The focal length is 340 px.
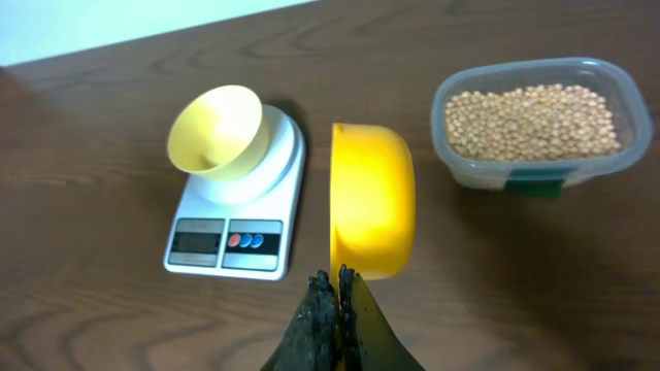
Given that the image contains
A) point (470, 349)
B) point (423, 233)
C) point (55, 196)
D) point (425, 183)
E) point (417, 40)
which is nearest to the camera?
point (470, 349)

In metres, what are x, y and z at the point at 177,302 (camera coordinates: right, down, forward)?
(-0.168, 0.134, 0.375)

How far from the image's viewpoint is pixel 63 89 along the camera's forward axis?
2.238 ft

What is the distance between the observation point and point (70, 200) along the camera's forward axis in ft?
1.666

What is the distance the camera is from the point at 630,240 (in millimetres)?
284

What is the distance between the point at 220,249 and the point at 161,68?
0.421 m

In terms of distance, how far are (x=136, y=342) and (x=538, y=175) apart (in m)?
0.433

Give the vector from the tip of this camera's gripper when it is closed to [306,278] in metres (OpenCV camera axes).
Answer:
(-0.020, 0.064, 0.252)

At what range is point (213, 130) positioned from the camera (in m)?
0.423

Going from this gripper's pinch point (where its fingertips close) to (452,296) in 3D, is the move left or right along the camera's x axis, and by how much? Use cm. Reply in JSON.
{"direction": "right", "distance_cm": 11.4}

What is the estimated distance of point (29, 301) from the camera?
0.435m

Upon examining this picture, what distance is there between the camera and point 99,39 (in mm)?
718

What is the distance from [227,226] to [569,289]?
0.336 metres

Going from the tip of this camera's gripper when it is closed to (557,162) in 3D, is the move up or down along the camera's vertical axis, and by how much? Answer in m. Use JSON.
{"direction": "up", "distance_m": 0.052}

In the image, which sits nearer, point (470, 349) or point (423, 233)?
point (470, 349)

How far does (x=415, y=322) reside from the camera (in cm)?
30.0

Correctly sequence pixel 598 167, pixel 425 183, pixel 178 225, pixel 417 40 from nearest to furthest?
pixel 598 167
pixel 425 183
pixel 178 225
pixel 417 40

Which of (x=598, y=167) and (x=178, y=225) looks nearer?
(x=598, y=167)

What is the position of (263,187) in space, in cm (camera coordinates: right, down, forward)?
(-7.2, 0.4, 38.0)

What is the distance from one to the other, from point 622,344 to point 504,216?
4.95 inches

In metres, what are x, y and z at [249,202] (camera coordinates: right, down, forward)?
(-0.089, 0.022, 0.385)

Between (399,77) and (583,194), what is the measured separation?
24.7 centimetres

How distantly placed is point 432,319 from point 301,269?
0.449 ft

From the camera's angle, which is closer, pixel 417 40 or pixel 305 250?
pixel 305 250

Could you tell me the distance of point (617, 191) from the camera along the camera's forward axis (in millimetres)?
305

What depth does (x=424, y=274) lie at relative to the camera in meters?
0.317

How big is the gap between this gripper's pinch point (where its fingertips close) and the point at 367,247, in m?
0.023
